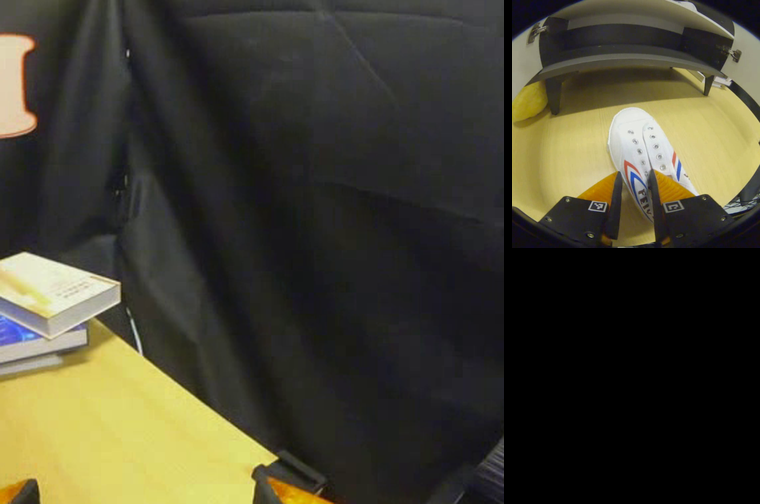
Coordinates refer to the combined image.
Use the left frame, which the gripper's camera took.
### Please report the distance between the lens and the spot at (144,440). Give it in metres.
0.502

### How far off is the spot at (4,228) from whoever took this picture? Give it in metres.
0.856

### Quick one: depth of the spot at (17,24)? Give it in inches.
29.6

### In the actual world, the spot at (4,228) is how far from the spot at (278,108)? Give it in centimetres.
67.5

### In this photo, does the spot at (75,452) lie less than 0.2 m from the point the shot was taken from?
no

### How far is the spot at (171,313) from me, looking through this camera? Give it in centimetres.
99.3

